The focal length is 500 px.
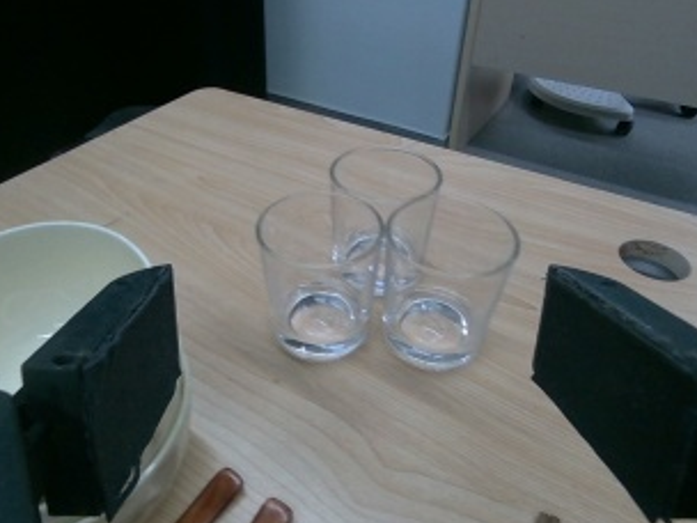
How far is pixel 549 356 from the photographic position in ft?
0.311

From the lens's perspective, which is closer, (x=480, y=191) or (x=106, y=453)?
(x=106, y=453)

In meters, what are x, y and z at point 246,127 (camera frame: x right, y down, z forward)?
(-0.118, -0.154, 0.566)

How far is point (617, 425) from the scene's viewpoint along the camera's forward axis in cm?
7.9

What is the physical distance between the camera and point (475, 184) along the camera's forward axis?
1.578ft

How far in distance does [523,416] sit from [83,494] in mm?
271

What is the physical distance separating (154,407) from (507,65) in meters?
1.561

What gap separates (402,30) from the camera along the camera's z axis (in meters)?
1.531

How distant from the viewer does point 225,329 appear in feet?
1.099

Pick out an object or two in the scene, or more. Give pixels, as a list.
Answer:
- glasses (384, 271)

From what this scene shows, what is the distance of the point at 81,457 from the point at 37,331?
0.210m

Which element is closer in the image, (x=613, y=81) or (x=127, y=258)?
(x=127, y=258)

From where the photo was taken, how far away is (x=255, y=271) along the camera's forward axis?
1.249ft

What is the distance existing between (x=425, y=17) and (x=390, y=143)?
112.5 cm

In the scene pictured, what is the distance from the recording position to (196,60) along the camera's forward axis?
5.078 feet

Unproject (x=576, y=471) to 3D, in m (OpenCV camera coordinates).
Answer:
(0.119, 0.110, 0.268)

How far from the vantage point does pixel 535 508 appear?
9.93 inches

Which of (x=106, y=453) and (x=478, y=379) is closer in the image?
(x=106, y=453)
